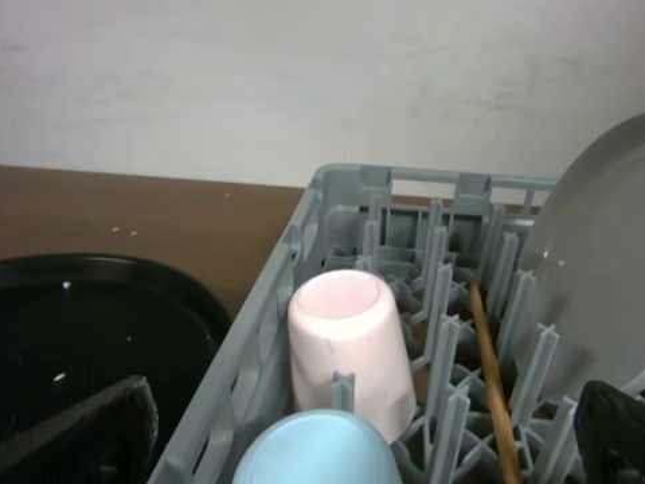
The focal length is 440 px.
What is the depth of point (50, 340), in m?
0.342
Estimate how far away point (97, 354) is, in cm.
33.0
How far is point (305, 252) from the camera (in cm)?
34.9
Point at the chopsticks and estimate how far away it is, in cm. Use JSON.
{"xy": [491, 370], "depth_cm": 29.8}
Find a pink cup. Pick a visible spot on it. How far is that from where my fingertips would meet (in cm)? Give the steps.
Where the fingertips would meet: pixel (358, 400), depth ~ 9.5 cm
Pink cup: pixel (351, 338), depth ~ 21.4 cm
Forward = object depth - fingertip depth = 21.4 - 9.5 = 11.9 cm
Right of the fingertips ~ -0.4 cm
Down from the fingertips ~ 1.3 cm
Straight-line distance = sqrt(forward**2 + right**2 + down**2) = sqrt(11.9**2 + (-0.4)**2 + 1.3**2) = 12.0 cm
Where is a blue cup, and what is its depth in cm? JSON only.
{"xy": [316, 455], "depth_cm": 15.2}
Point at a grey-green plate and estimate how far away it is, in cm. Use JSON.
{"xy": [638, 256], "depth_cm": 25.3}
